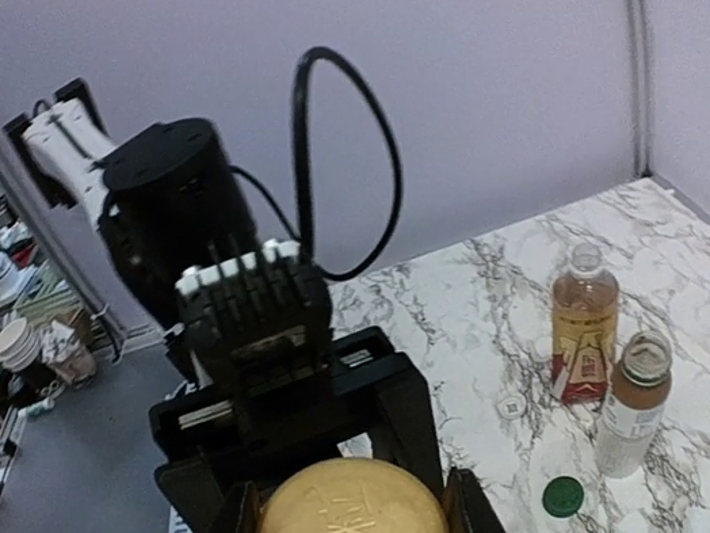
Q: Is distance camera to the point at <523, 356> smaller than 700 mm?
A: yes
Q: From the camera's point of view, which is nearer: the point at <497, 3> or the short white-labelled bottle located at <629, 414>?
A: the short white-labelled bottle located at <629, 414>
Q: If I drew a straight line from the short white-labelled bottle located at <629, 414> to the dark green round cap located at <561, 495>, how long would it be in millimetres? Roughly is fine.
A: 121 mm
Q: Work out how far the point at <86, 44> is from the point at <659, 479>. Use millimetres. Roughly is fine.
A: 847 mm
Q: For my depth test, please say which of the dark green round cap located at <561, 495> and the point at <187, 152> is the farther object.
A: the dark green round cap located at <561, 495>
